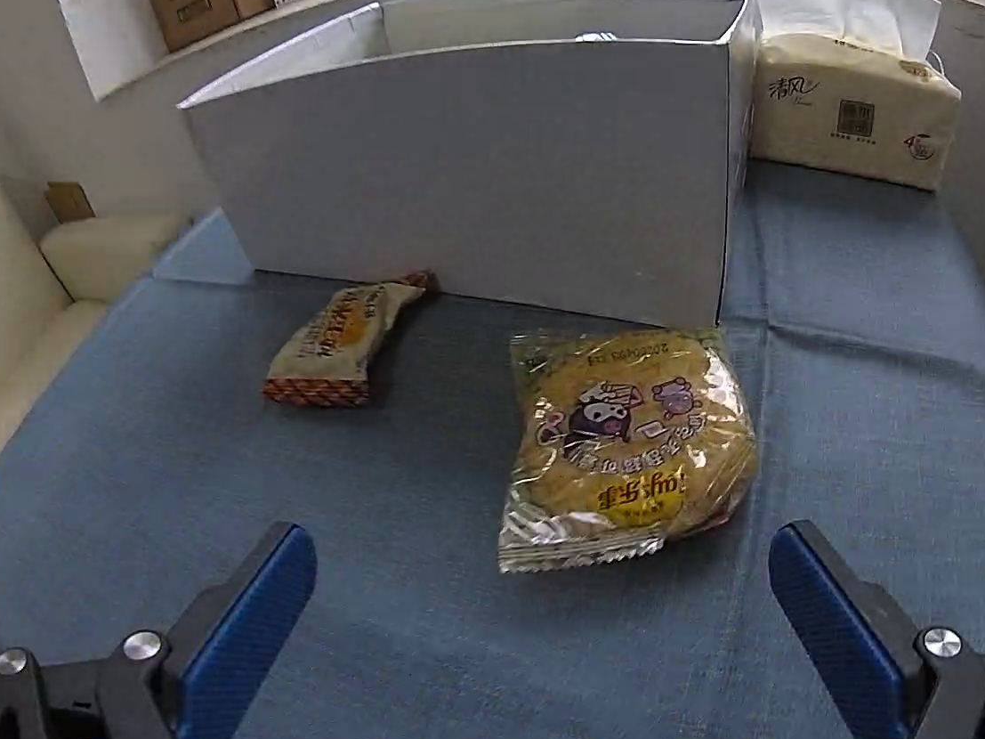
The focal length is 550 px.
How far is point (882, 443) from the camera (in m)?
0.172
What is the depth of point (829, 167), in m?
0.302
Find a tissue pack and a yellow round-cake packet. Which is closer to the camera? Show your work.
Tissue pack: pixel (851, 102), depth ≈ 26.3 cm
Yellow round-cake packet: pixel (624, 450), depth ≈ 16.7 cm
Comparison: 16.7 < 26.3
Closer: yellow round-cake packet
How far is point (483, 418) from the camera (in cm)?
20.9
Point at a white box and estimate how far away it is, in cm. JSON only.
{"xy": [512, 174], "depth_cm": 19.8}
